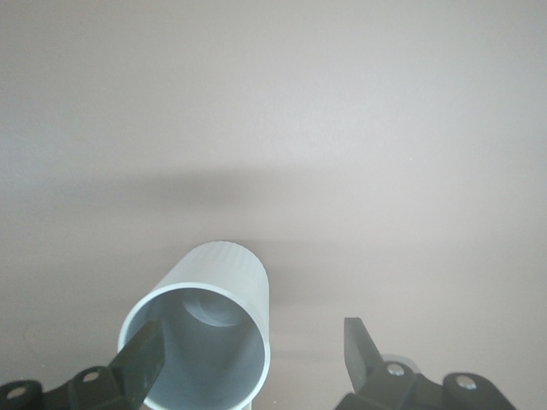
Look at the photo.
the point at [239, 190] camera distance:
0.257 m
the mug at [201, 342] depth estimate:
0.248 m
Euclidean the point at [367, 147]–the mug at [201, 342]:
0.194 m
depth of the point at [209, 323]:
0.272 m
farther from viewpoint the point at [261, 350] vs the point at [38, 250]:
the point at [38, 250]
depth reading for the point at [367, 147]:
0.249 m
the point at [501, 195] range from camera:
0.254 m
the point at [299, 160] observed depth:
0.252 m
